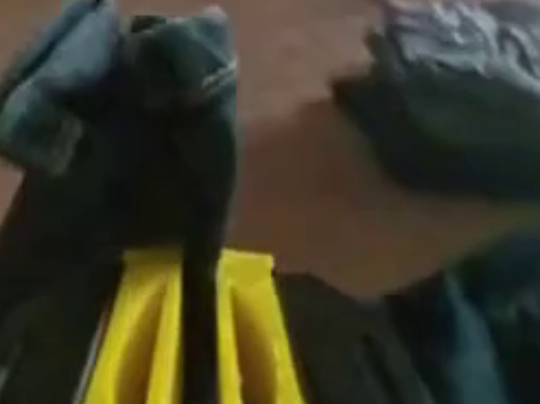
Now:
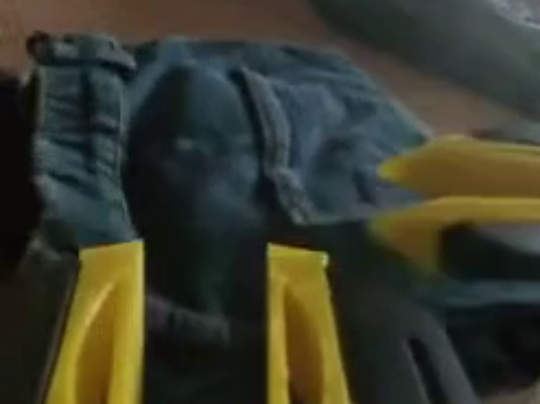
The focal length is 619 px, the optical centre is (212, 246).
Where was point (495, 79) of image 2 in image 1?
out of view
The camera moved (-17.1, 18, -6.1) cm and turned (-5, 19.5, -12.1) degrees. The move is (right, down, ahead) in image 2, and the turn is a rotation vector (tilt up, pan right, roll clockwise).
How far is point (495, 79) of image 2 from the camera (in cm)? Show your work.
Same point in image 1: out of view, so can't triangulate
Depth by eye ≈ 81.3 cm
